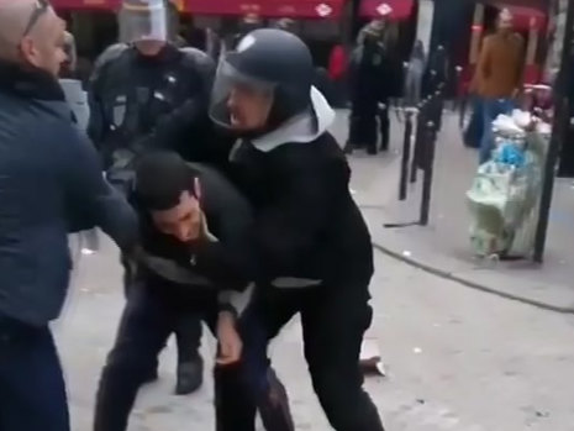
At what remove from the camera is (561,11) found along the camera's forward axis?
12921 mm

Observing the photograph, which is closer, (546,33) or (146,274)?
(146,274)

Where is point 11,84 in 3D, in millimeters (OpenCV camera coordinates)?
(-721, -343, 3344)

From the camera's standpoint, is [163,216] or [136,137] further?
[136,137]

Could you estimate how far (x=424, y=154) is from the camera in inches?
424

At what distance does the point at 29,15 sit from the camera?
3379 millimetres

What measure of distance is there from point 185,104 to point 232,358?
1.06 metres

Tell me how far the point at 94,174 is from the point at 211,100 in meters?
0.62

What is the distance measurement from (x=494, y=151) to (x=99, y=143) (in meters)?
4.20

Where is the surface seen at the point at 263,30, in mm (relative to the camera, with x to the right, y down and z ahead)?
(-71, -558, 3846)

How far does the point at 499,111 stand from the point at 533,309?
23.4 ft

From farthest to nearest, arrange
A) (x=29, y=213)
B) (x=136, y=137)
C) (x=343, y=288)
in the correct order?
(x=136, y=137), (x=343, y=288), (x=29, y=213)

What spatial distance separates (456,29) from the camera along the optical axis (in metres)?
18.2

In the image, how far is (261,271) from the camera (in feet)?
12.2

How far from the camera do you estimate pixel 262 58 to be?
3656 millimetres

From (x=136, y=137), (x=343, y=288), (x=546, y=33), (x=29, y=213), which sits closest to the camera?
(x=29, y=213)

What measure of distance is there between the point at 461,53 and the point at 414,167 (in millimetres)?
7580

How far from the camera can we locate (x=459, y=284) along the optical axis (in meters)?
7.81

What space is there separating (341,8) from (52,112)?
60.0ft

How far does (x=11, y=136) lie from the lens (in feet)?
10.8

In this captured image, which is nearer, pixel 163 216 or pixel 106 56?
pixel 163 216

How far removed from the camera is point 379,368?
5.93 meters

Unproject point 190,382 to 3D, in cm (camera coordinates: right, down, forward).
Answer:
(-41, 71, 544)
